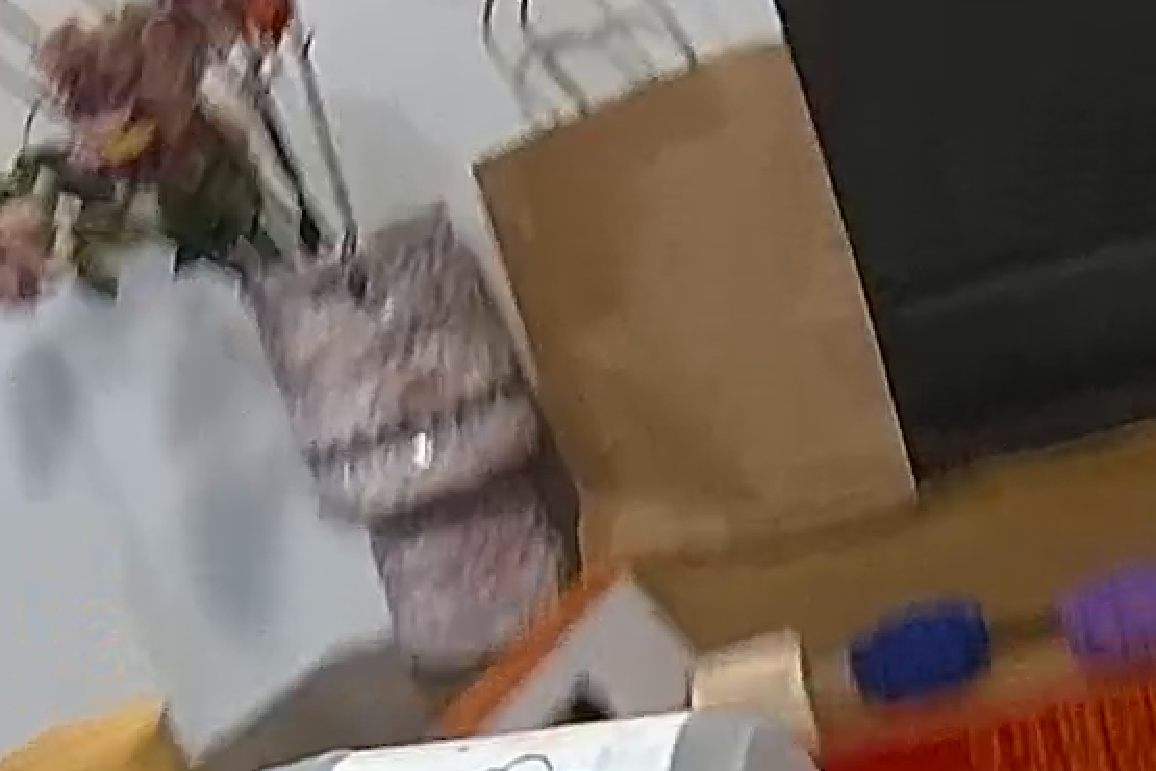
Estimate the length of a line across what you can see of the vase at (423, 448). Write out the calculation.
Real size ≈ 12.8 cm
Opposite edges: (317, 490), (535, 406)
Size in the image = √((535 - 317)² + (490 - 406)²) = 234 px
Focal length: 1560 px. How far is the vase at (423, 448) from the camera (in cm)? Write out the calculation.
Distance from the camera = focal length × real size / size in the image = 1560 × 12.8 / 234 = 85.3 cm
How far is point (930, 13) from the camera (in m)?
0.643
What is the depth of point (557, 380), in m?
0.851
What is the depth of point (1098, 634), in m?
0.535
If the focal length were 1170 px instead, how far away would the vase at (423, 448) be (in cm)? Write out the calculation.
Distance from the camera = focal length × real size / size in the image = 1170 × 12.8 / 234 = 64.0 cm
